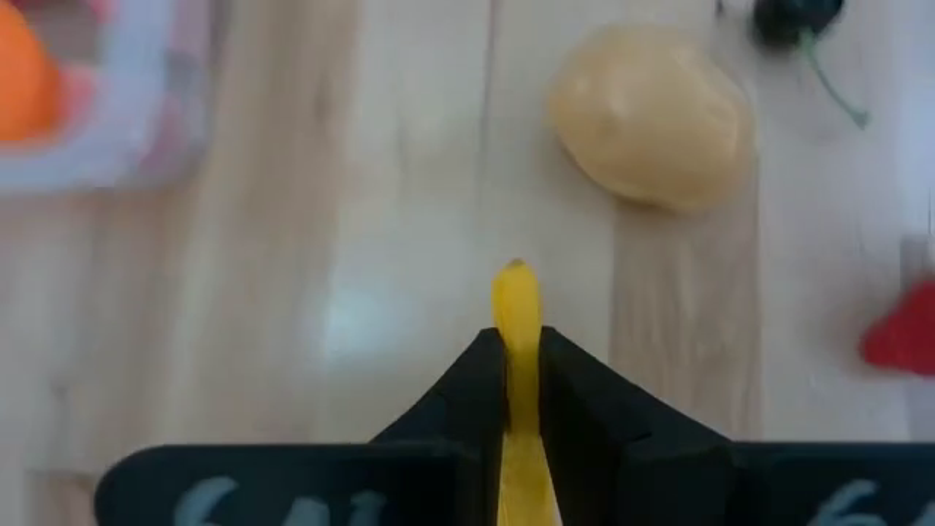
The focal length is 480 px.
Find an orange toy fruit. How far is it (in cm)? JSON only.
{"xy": [31, 79], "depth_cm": 12.3}
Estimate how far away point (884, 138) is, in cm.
15.1
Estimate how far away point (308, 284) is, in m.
0.15
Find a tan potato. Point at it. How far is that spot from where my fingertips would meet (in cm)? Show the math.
Where the fingertips would meet: at (516, 351), depth ≈ 11.0 cm
Tan potato: at (650, 116), depth ≈ 11.9 cm
Forward = object depth − fingertip depth = 11.9 − 11.0 = 0.9 cm
Right of the fingertips ≈ 3.5 cm
Down from the fingertips ≈ -5.7 cm
Straight-line distance = √(forward² + right² + down²) = √(0.9² + 3.5² + (-5.7)²) = 6.7 cm
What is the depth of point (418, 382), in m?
0.14
